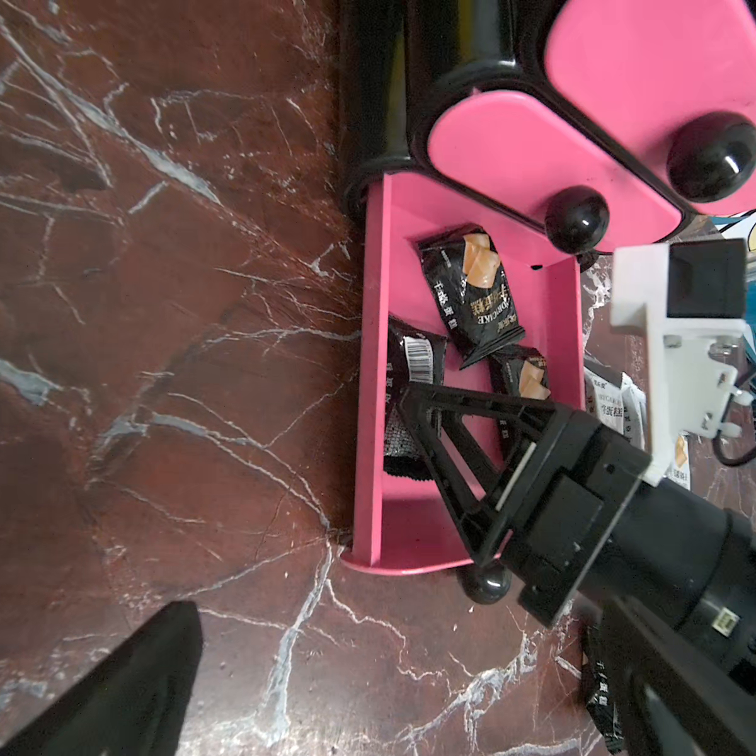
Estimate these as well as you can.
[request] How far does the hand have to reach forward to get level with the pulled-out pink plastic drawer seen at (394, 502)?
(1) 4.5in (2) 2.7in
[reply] 1
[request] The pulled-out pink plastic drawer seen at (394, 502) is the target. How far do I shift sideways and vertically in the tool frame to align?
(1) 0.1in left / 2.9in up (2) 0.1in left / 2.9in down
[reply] 2
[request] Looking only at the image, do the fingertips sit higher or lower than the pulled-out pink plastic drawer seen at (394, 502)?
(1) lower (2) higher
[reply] 1
